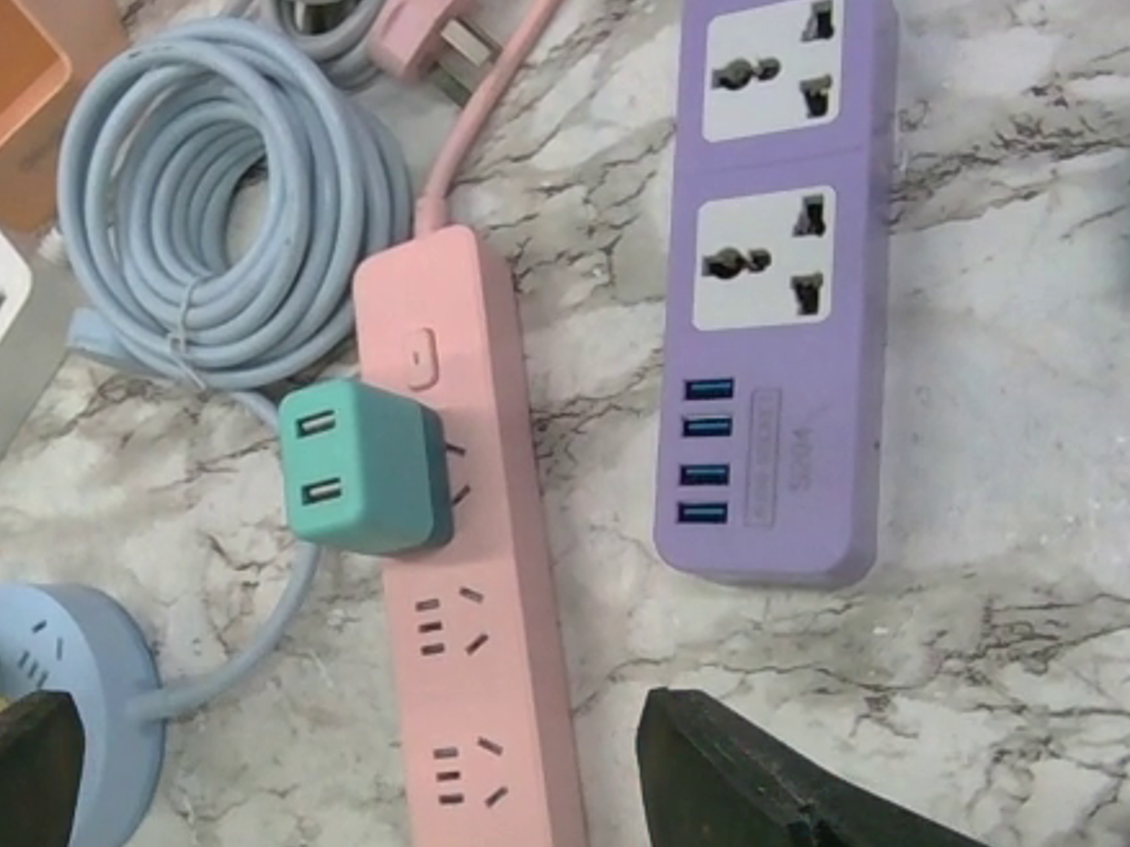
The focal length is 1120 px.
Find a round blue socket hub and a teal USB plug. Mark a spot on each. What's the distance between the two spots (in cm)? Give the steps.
Round blue socket hub: at (65, 644), depth ≈ 39.4 cm
Teal USB plug: at (362, 432), depth ≈ 28.4 cm
Offset across the image ≈ 12.5 cm
Depth offset = 39.4 - 28.4 = 11.0 cm
Straight-line distance = sqrt(offset across the image^2 + depth offset^2) = sqrt(12.5^2 + 11.0^2) = 16.7 cm
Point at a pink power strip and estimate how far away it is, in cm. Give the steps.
Position in the image: (470, 595)
Edge pixels: (393, 647), (557, 627)
Size in pixels = sqrt((557 - 393)^2 + (647 - 627)^2) = 165 px
Physical size ≈ 4.7 cm
Distance from the camera = focal length * physical size / size in pixels = 1120 * 4.7 / 165 = 31.9 cm
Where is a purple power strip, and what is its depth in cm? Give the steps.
Position in the image: (788, 37)
Edge pixels: (672, 260), (886, 270)
Size in pixels = sqrt((886 - 672)^2 + (270 - 260)^2) = 214 px
Physical size ≈ 5.1 cm
Distance from the camera = focal length * physical size / size in pixels = 1120 * 5.1 / 214 = 26.7 cm
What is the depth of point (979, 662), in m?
0.271
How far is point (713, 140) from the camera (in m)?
0.285
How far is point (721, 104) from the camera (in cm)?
28.4
